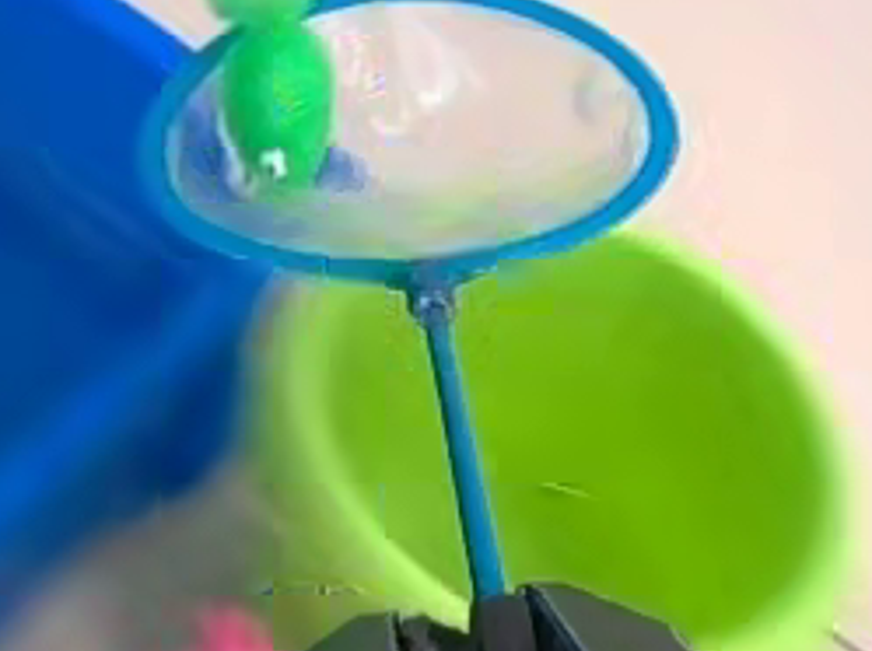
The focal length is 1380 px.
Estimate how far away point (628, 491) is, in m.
0.310
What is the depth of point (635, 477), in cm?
30.9
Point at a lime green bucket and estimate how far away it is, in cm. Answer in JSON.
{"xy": [660, 453], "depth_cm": 30.5}
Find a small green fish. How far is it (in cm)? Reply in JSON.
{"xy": [295, 99], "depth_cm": 19.3}
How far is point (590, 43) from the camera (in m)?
0.211
